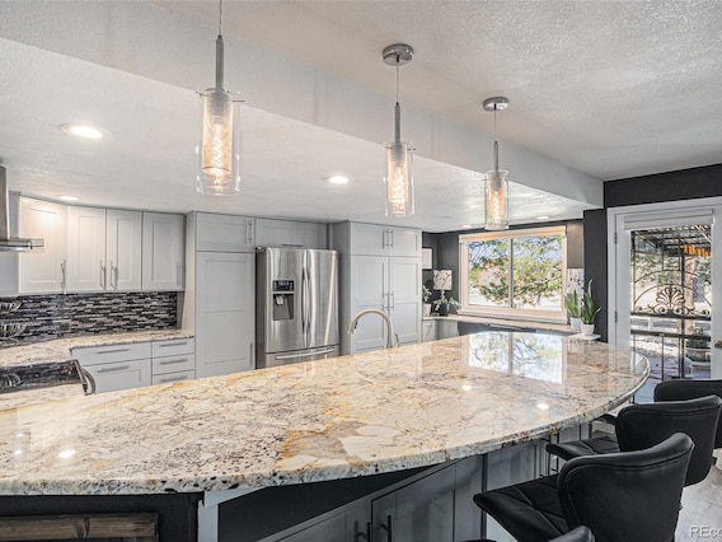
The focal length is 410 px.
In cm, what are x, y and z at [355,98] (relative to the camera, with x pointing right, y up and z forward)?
(-3, 80, 190)

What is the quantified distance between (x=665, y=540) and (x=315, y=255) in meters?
3.73

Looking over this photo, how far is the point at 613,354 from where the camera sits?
2.11 m

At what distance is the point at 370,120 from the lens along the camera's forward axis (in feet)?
6.44

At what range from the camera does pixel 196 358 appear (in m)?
3.96

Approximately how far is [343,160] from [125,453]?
1762mm

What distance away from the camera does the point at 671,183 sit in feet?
11.5

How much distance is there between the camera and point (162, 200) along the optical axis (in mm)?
3418

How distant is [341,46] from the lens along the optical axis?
1591 mm

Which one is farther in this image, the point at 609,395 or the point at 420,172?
the point at 420,172

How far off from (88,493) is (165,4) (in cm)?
140

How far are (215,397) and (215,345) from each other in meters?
2.92

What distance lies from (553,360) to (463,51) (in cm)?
144

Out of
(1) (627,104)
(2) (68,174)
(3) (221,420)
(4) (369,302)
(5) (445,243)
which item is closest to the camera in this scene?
(3) (221,420)

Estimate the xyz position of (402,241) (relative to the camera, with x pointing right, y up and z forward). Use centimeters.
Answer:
(53, 39, 527)

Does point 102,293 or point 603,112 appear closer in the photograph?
point 603,112

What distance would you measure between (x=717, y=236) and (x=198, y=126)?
154 inches

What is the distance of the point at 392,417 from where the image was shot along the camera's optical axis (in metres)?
1.13

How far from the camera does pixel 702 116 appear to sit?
2.27 meters

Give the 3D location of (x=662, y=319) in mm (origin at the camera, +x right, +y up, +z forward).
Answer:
(2659, -430, 3584)

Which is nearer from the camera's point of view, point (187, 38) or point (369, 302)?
point (187, 38)

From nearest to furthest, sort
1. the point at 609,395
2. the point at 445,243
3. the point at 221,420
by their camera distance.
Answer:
1. the point at 221,420
2. the point at 609,395
3. the point at 445,243

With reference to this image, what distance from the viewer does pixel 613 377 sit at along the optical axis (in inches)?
64.3
